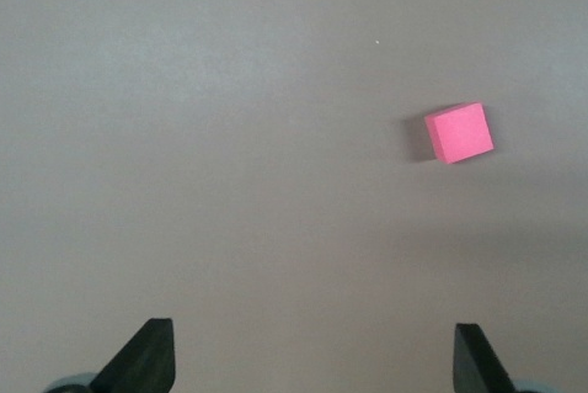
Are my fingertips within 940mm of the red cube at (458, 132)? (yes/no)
yes
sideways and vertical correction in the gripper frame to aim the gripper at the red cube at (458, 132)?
right by 145mm, up by 70mm
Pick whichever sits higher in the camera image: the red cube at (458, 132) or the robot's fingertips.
the red cube at (458, 132)
